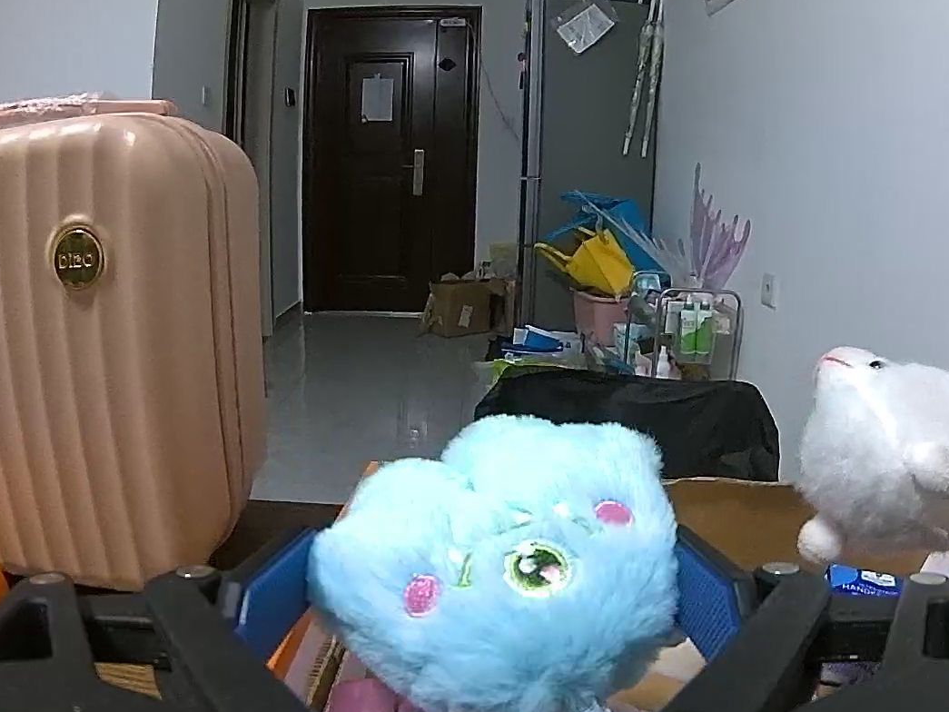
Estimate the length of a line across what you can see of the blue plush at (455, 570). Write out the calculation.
True size ≈ 7.5 cm
Opposite edges: (309, 570), (677, 570)
Size in pixels = 677 − 309 = 368 px
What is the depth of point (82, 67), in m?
2.08
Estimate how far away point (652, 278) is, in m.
2.17
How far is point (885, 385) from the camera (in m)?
0.15
